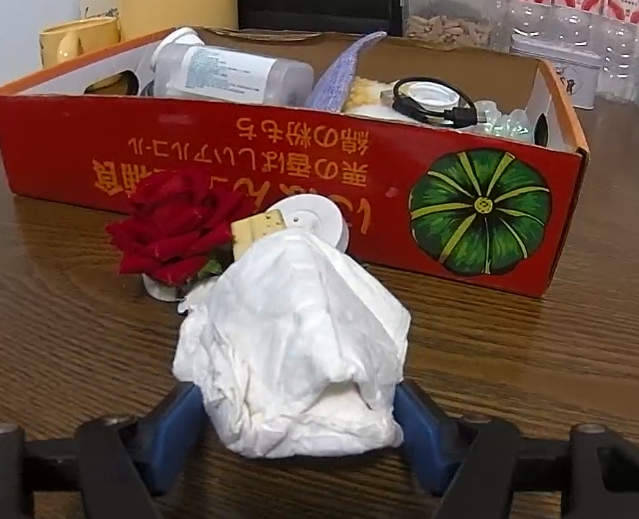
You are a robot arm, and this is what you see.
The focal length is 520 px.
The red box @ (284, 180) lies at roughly 229mm from the camera.
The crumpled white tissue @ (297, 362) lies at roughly 116mm from the camera.
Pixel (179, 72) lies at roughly 288mm from the camera.
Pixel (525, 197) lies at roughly 196mm from the camera.
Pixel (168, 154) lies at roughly 241mm from the camera.
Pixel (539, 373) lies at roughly 182mm from the camera.
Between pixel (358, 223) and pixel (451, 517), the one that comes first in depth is pixel (451, 517).
